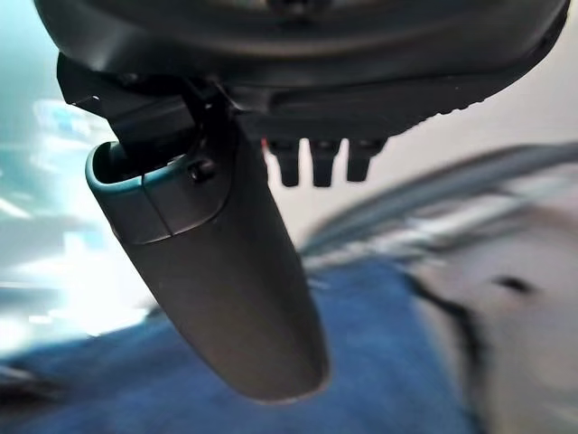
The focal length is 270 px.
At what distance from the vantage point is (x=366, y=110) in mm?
61

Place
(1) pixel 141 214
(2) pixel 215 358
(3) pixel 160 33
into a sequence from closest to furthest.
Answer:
(3) pixel 160 33, (1) pixel 141 214, (2) pixel 215 358

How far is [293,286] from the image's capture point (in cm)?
8.5

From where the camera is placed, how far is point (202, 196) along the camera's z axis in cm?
6.2

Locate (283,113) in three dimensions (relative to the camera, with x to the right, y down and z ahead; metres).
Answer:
(-0.001, -0.027, 0.064)

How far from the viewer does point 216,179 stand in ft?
0.206

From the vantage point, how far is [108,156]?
64 mm

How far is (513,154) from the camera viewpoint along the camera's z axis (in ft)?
1.300

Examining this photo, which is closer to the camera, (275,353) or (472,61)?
(472,61)

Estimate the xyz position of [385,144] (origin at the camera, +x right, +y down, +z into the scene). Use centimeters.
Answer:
(3.9, -3.3, 11.1)

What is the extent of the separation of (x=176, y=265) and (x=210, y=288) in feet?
0.035

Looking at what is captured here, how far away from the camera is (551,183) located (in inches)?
14.48

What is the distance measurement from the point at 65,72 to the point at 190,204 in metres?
0.033

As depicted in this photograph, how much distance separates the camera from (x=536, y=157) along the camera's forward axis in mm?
376

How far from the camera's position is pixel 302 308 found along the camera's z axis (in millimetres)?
90

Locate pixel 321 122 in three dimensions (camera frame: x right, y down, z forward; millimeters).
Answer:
(8, -26, 69)

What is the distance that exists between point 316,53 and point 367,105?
0.019 metres

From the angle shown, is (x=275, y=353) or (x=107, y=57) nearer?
(x=107, y=57)

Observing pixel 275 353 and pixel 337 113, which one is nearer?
pixel 337 113

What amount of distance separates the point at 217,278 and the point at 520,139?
49.3cm

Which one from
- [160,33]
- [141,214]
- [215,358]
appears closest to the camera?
[160,33]
